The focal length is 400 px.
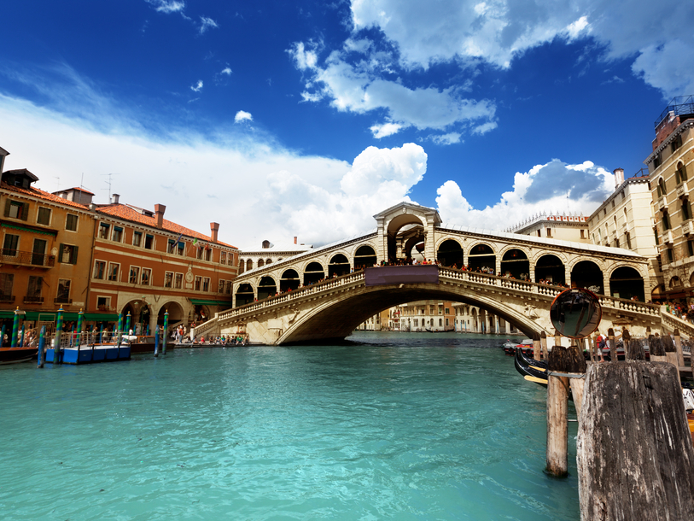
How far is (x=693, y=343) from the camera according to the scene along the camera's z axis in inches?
344

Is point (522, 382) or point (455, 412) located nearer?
point (455, 412)

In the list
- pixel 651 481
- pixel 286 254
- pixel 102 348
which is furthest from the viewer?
pixel 286 254

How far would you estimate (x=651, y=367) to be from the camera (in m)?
1.96

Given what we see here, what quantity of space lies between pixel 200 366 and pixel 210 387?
5.69 metres

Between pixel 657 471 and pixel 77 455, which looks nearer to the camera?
pixel 657 471

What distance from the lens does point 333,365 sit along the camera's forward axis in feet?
62.3

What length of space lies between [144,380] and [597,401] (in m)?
14.7

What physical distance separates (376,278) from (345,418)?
1614 cm

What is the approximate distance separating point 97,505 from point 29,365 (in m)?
16.7

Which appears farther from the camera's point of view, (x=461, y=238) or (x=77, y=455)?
(x=461, y=238)

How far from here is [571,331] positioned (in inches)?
214

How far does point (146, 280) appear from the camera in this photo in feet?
94.2

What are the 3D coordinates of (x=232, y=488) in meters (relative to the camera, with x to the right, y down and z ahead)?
(-1.48, 2.96, 5.15)

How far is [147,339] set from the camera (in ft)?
80.3

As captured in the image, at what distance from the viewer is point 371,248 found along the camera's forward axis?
103 ft

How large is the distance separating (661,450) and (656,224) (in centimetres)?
2866

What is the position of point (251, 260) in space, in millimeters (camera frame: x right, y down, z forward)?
(-11184, -49, 46531)

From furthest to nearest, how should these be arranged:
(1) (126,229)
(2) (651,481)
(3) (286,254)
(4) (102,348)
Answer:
(3) (286,254), (1) (126,229), (4) (102,348), (2) (651,481)

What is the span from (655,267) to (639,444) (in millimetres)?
29023

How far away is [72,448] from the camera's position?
21.2 feet

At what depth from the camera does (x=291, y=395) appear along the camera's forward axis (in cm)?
1126

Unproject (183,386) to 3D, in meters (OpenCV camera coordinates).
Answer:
(-5.17, 3.98, 12.57)
